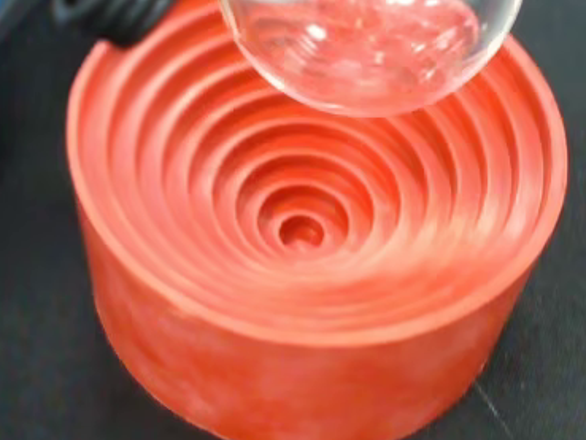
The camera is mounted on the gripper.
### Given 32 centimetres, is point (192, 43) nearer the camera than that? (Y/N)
Y

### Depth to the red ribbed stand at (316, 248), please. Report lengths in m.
0.204 metres

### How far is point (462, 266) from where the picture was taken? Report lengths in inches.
6.9 inches

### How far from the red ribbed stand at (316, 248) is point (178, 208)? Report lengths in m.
0.033 metres

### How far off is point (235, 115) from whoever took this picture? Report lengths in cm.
20.4 centimetres

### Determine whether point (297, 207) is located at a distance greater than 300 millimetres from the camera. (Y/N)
N

